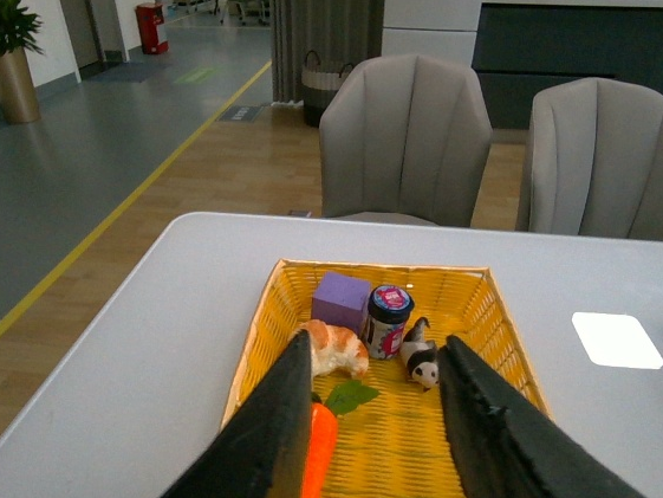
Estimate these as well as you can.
Compute the depth of the surface at [335, 188] in camera coordinates.
Answer:
131.8 centimetres.
What is the distance between the surface at [430, 86] and the surface at [553, 195], measured point to point?
Answer:
39.4 centimetres.
Tell me the distance from the viewpoint to the surface at [572, 185].
Answer:
108.6 centimetres.
The surface at [595, 292] further away than the surface at [430, 86]? Yes or no?
Answer:
No.
Depth estimate for the surface at [626, 135], please.
Answer:
106.9 centimetres.
